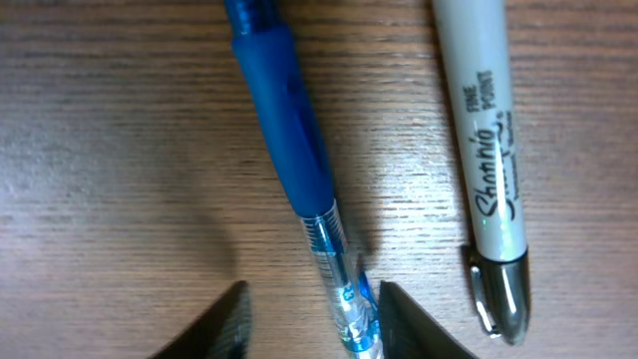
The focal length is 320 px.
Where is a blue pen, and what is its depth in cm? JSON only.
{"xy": [262, 36], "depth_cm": 5.6}
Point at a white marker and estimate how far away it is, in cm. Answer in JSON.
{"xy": [471, 19], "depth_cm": 5.5}
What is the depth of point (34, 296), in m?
0.10
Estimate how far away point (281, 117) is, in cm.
6.2
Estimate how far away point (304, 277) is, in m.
0.10
